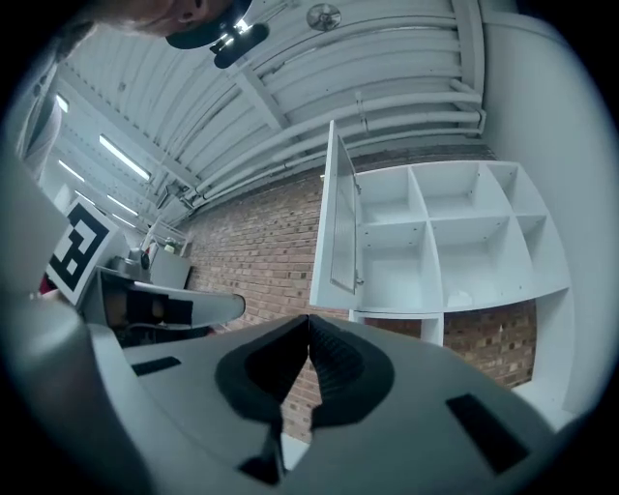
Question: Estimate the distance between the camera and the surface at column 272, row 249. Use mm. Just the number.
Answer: 1136

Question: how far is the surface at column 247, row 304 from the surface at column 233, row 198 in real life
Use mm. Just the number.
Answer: 1558

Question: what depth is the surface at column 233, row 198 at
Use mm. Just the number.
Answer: 1919

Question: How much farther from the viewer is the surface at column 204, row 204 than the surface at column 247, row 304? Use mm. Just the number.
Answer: 1490

